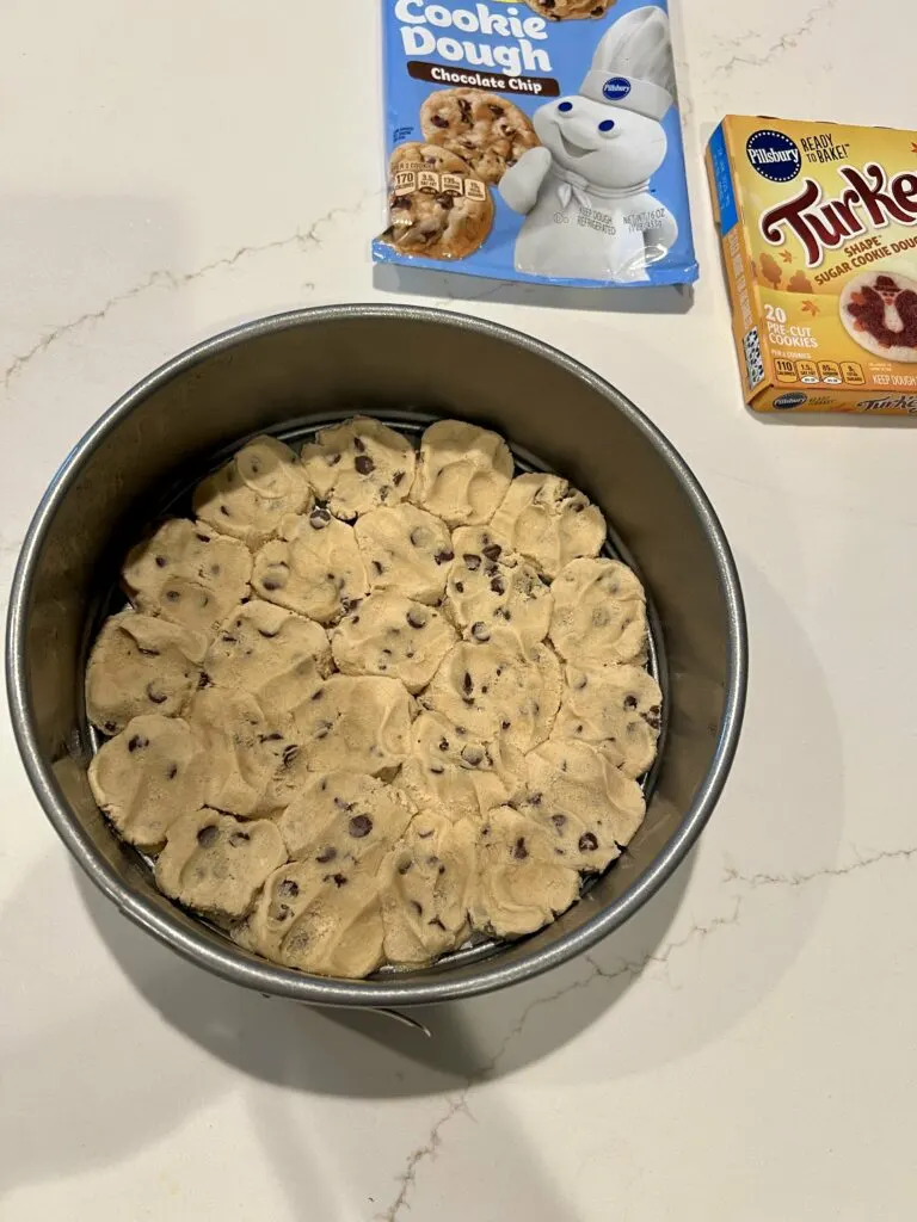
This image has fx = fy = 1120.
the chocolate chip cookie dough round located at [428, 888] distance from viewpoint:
0.43 meters
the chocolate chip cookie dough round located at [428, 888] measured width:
0.04 meters
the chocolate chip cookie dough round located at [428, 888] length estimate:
0.06 meters
